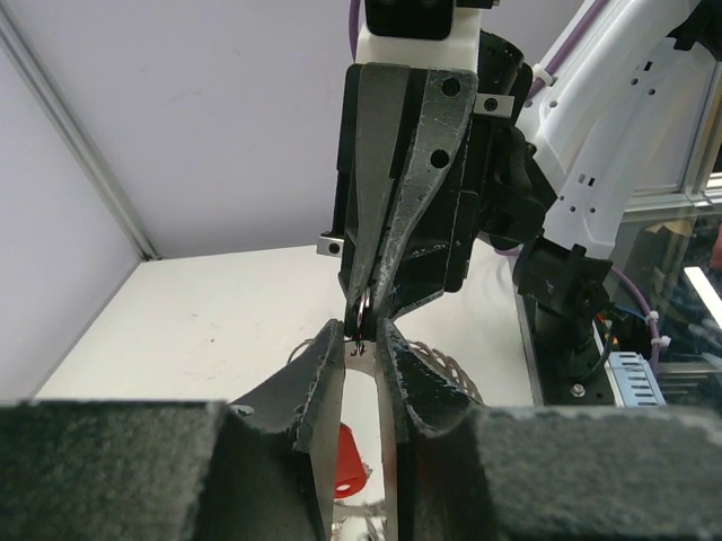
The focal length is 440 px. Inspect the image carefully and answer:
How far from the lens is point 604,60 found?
31.5 cm

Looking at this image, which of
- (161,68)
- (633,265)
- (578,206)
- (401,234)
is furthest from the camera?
(161,68)

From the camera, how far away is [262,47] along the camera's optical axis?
65.3 cm

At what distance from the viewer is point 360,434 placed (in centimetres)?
49.3

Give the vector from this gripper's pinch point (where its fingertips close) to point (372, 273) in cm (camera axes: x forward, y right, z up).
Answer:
(0.8, 0.4, 1.9)

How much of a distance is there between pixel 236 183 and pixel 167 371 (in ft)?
1.176

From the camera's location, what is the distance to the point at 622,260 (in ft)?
2.058

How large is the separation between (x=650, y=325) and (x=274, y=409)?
56.7 cm

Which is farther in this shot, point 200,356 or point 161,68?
point 161,68

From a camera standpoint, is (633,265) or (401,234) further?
(633,265)

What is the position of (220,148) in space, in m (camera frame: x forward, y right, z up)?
(0.769, -0.246, 0.221)

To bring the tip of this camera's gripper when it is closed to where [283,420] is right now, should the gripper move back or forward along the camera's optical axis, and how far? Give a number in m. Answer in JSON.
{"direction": "back", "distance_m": 0.109}

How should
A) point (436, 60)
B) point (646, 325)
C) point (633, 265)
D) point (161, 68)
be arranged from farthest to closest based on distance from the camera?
point (161, 68), point (633, 265), point (646, 325), point (436, 60)

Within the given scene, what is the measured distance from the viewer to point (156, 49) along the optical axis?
26.55 inches

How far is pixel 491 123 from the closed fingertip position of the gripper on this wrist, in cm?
12.4

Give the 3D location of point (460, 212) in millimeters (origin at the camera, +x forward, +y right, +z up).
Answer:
(208, 47, 29)

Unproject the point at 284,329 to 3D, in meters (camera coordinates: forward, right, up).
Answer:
(0.649, -0.112, -0.080)

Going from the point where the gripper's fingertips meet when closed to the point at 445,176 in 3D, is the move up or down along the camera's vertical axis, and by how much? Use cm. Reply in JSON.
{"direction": "up", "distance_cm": 5.8}

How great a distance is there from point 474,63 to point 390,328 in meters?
0.140

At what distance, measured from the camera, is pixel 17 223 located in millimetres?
679

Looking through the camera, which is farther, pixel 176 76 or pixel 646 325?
pixel 176 76

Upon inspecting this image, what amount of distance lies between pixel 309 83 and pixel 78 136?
0.440m

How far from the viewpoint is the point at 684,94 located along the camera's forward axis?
364 mm

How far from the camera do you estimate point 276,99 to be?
0.700 metres

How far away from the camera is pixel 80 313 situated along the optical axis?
0.772 metres

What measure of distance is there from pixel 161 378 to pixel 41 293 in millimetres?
273

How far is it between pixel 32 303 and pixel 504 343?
0.713 m
